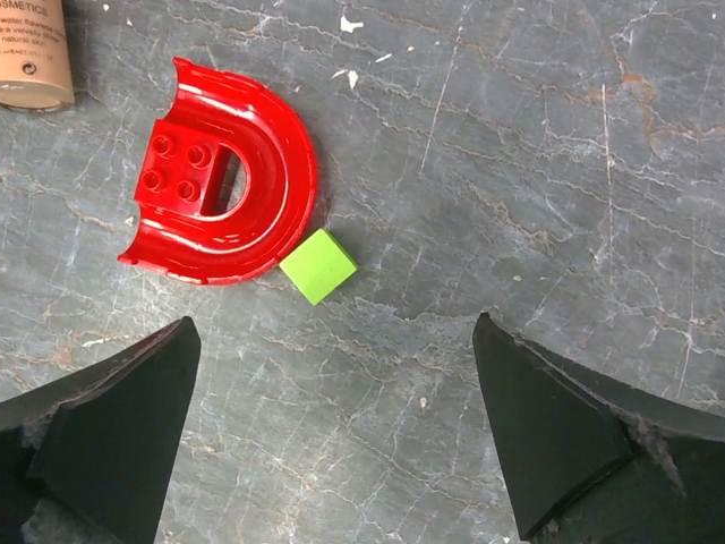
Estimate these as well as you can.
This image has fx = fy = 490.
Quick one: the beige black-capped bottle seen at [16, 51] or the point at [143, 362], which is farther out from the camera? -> the beige black-capped bottle seen at [16, 51]
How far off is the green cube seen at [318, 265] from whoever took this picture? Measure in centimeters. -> 21.1 centimeters
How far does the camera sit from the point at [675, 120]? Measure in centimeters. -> 23.2 centimeters
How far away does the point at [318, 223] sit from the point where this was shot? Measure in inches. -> 9.2 inches
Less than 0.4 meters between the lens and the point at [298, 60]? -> yep
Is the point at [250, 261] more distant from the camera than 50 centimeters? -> nope
